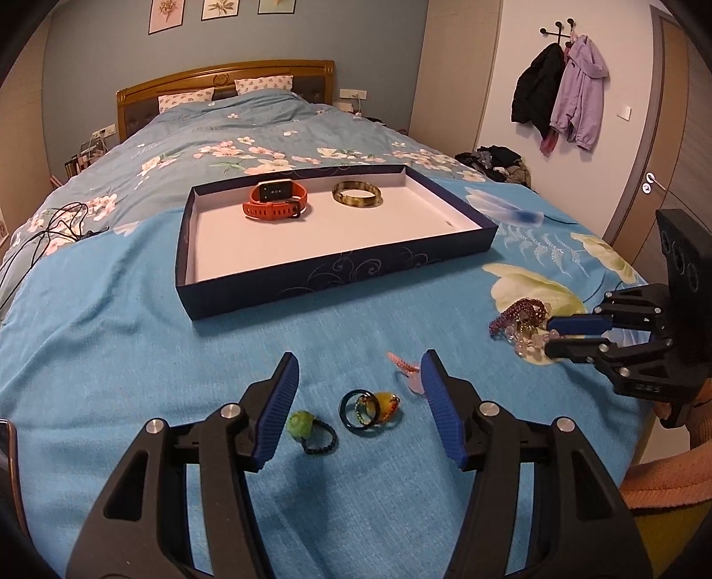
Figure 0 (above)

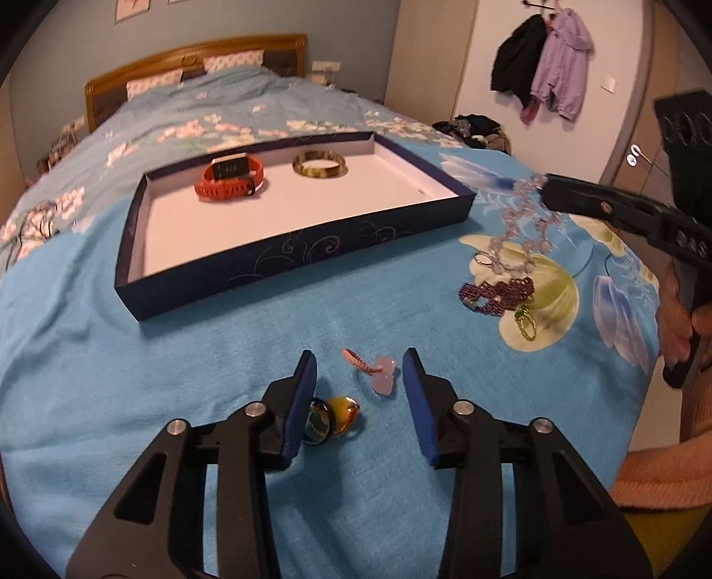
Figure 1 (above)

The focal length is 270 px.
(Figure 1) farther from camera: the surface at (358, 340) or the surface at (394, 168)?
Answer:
The surface at (394, 168)
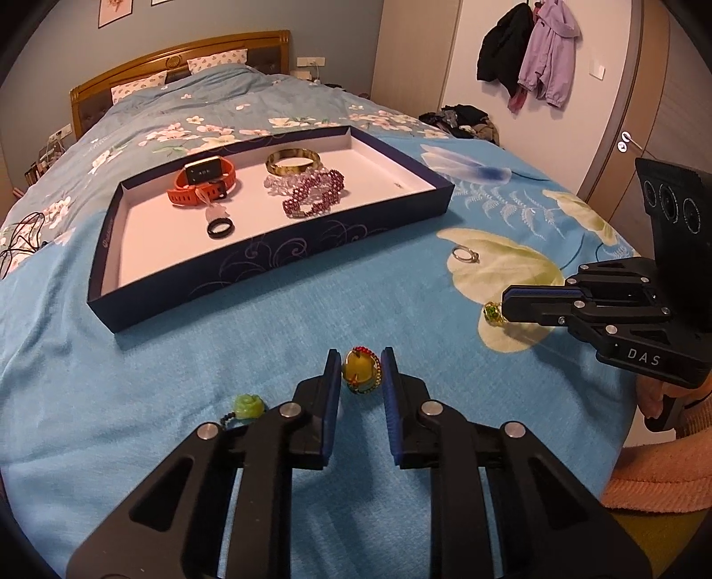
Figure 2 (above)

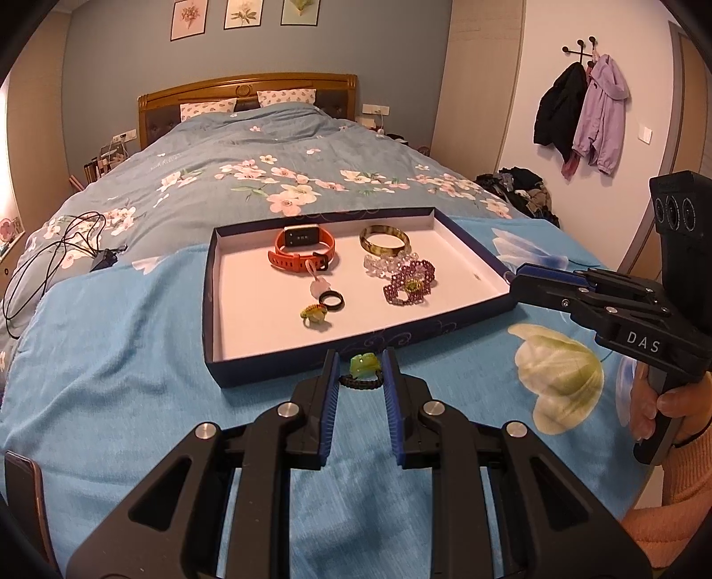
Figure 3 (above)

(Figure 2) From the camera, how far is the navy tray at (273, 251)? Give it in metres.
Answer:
0.165 meters
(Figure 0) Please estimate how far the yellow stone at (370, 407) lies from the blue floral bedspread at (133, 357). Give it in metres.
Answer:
0.158 meters
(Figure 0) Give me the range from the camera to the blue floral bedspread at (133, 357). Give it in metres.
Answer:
0.133 meters
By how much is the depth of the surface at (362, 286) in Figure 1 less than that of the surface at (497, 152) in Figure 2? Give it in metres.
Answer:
0.261 meters
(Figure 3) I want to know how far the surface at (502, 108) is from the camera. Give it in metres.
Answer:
1.509 meters
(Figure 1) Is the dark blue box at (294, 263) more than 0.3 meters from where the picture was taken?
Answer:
No
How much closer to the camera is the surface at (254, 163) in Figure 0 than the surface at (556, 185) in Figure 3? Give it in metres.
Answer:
0.781 meters
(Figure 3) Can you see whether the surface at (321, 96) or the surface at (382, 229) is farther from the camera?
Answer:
The surface at (321, 96)
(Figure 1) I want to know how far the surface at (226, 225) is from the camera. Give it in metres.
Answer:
0.204 meters
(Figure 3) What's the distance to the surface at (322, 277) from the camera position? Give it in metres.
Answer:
0.273 meters
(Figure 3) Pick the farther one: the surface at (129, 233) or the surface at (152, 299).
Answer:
The surface at (129, 233)
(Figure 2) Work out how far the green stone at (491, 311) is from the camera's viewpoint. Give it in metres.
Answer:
0.166 meters
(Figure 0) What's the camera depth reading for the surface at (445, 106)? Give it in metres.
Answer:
1.880 meters
